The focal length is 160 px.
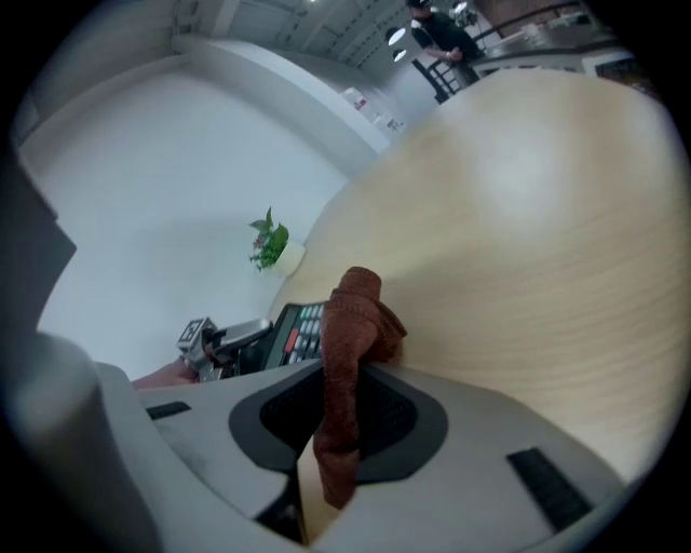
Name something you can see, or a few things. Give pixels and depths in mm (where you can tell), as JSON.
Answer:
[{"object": "calculator", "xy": [297, 329]}, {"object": "brown cloth", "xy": [356, 324], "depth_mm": 99}]

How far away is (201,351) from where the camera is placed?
0.19 meters

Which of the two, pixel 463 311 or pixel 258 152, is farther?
pixel 258 152

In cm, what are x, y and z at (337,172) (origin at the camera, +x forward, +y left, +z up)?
(105.7, 6.0, 74.5)

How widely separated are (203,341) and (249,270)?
0.42 meters

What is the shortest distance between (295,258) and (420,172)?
45.8 centimetres

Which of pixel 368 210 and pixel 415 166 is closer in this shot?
pixel 415 166

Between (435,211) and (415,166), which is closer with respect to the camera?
(435,211)

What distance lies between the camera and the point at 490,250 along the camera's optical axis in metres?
0.10

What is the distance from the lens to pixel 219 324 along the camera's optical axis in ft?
1.56

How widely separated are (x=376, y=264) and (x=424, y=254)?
7.1 cm

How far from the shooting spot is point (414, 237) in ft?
0.58

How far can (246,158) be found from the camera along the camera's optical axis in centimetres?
66.5

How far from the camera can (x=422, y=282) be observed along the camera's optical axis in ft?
0.45

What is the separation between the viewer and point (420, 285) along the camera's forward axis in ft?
0.45

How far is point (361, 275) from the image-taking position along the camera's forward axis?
0.354ft

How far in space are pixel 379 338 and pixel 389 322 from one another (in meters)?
0.01

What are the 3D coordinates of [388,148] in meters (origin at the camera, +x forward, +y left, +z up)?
(0.532, -0.167, 0.499)
